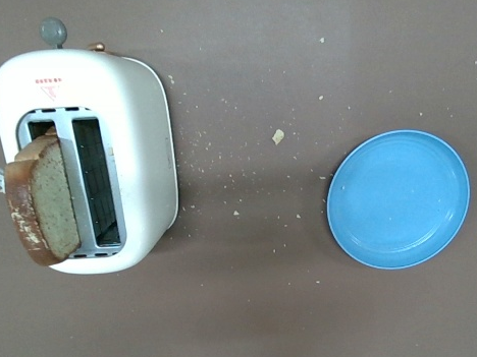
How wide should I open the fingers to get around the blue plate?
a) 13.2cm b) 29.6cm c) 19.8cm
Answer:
c
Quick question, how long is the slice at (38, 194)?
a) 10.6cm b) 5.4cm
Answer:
a
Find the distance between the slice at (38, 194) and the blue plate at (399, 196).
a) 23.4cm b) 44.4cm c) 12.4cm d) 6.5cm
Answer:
b
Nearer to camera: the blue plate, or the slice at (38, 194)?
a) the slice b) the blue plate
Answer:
a
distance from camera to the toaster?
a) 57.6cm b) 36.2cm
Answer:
b
